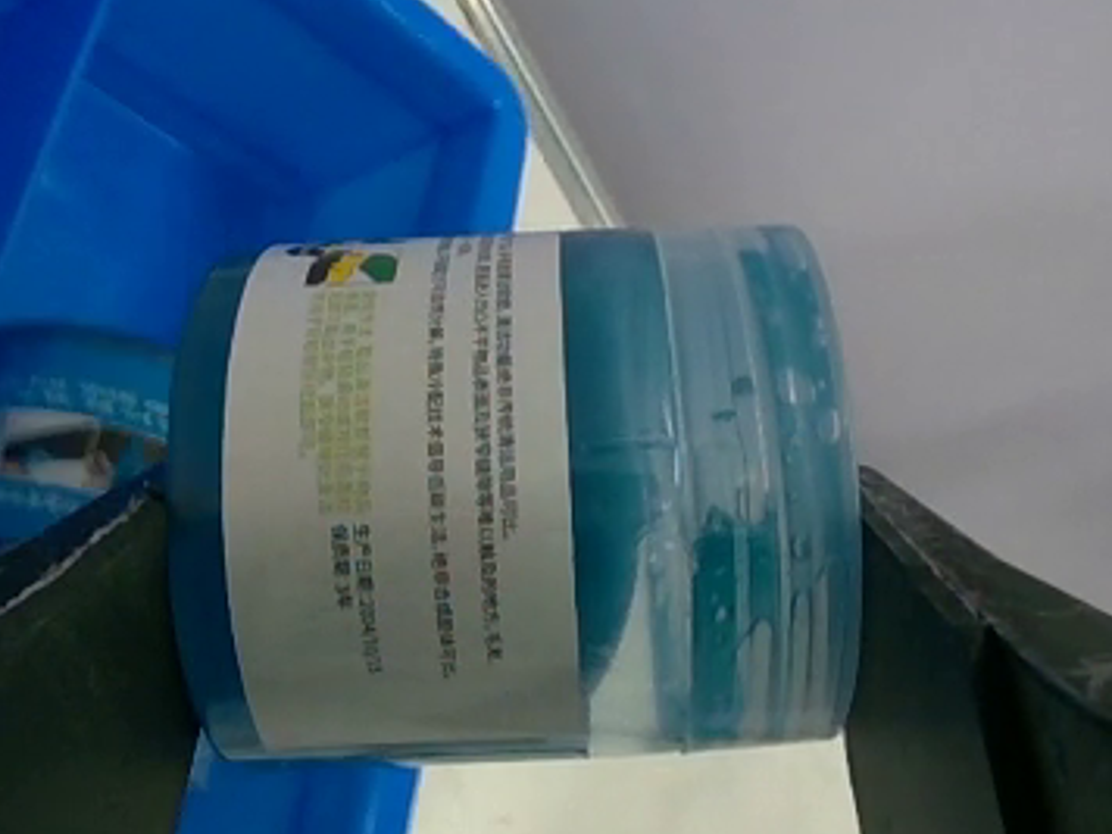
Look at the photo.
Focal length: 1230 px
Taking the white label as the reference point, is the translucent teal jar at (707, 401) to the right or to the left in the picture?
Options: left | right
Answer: right
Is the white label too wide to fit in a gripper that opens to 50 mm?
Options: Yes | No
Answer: No
